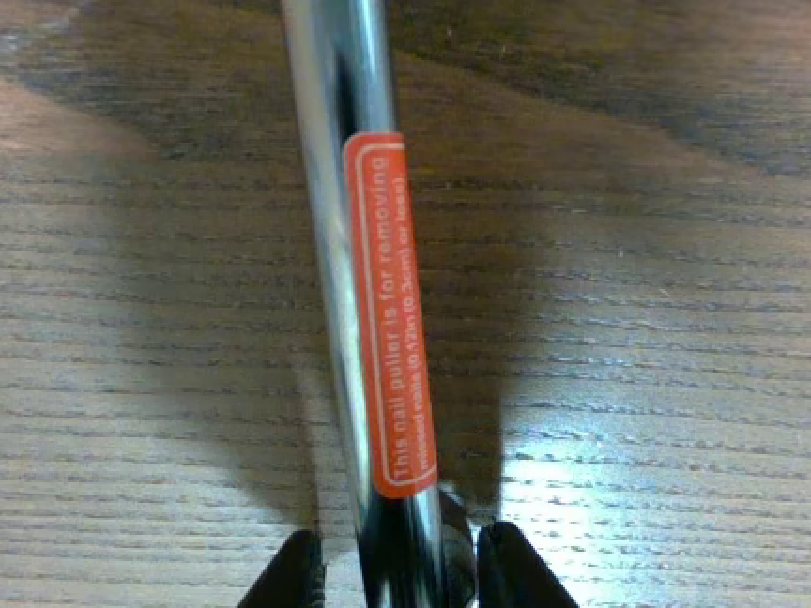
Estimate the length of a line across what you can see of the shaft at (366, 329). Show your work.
Actual size ≈ 1.1 cm
Endpoints: (329, 335), (422, 322)
Size in pixels = √((422 − 329)² + (335 − 322)²) = 94 px
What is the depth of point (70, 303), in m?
0.09
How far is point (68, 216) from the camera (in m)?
0.08
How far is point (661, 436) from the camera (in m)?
0.10
